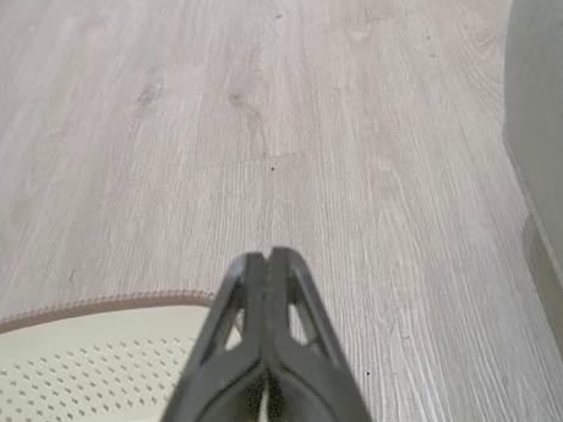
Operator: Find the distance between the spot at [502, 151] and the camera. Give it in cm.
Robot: 76.7 cm
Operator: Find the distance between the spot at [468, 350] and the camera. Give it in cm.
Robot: 59.9 cm
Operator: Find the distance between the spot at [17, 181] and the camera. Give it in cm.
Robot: 96.6 cm
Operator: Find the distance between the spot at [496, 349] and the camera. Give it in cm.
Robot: 59.4 cm
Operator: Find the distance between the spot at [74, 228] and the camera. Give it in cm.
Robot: 85.6 cm
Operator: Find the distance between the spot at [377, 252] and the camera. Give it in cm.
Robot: 70.5 cm
